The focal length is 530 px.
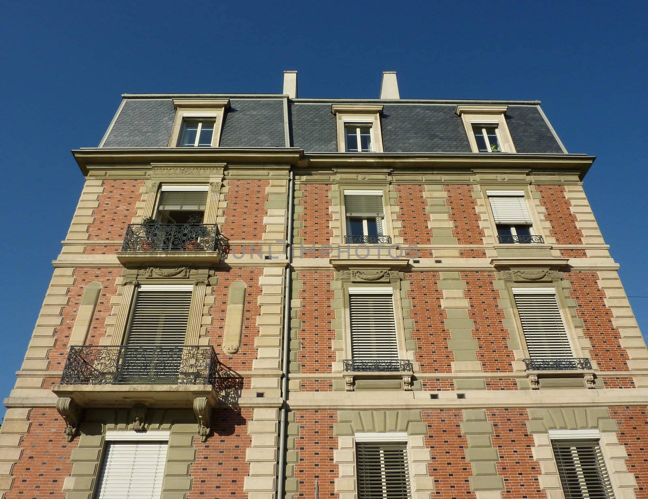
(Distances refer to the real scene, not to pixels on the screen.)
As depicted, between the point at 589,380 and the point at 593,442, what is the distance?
50.2 inches

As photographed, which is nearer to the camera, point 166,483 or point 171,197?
point 166,483

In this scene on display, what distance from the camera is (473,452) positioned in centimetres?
1052

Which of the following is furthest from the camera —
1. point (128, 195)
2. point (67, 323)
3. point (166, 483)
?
point (128, 195)

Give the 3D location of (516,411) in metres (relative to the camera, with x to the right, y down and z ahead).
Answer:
(3.97, 3.35, 11.05)

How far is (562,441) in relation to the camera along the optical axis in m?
10.8

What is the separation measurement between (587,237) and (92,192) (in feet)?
43.4

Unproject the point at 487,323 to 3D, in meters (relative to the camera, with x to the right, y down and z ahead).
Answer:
(3.77, 1.71, 12.28)

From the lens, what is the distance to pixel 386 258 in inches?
522

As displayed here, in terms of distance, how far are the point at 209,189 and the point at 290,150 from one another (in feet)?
8.17

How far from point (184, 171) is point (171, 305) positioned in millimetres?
4219

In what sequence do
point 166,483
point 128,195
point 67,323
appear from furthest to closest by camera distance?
point 128,195 → point 67,323 → point 166,483

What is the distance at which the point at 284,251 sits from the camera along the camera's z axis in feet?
43.8

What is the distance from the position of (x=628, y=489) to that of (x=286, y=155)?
10977 mm

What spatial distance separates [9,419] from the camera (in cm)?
1059

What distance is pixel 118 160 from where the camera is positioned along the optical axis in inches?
589

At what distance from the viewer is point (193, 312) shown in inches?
479

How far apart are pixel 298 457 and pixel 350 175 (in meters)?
7.86

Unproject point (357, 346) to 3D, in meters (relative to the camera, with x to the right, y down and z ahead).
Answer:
(0.75, 2.17, 11.98)

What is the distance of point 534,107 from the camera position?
1736 cm

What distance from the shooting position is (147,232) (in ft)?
43.5

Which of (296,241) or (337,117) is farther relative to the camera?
(337,117)
